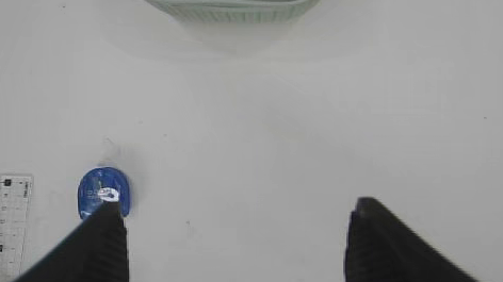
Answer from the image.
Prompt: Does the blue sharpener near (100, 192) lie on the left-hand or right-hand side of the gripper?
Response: Looks like left.

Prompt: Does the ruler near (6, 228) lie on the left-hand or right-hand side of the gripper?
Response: Looks like left.

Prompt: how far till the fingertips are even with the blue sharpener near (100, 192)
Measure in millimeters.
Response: The blue sharpener near (100, 192) is 234mm ahead.

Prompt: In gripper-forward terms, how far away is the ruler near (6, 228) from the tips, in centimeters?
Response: Close to 23.8cm.

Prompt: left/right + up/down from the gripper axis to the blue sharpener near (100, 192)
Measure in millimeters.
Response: It's 96mm to the left and 149mm down.

